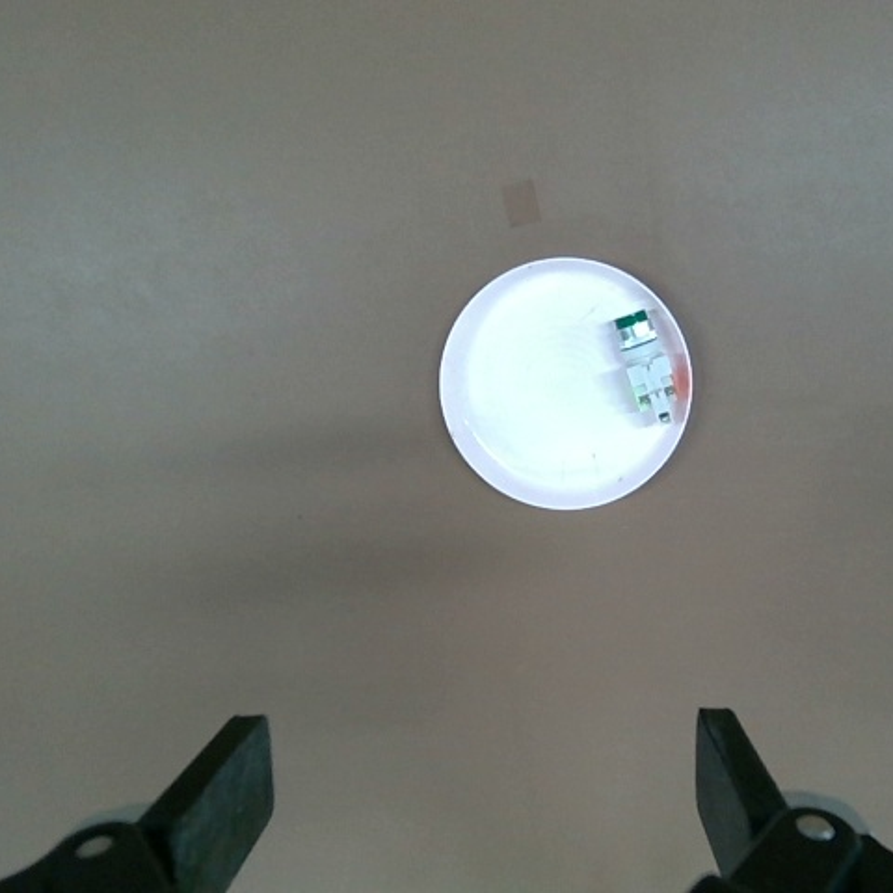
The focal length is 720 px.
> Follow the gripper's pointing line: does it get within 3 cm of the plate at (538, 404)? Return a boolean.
False
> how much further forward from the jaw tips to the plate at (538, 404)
38.4 cm forward.
